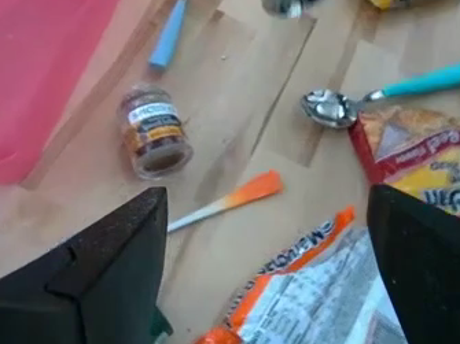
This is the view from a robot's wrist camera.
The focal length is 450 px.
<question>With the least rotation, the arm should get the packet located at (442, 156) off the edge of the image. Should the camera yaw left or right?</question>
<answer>Left</answer>
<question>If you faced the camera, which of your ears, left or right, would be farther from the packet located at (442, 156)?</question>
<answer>Right</answer>
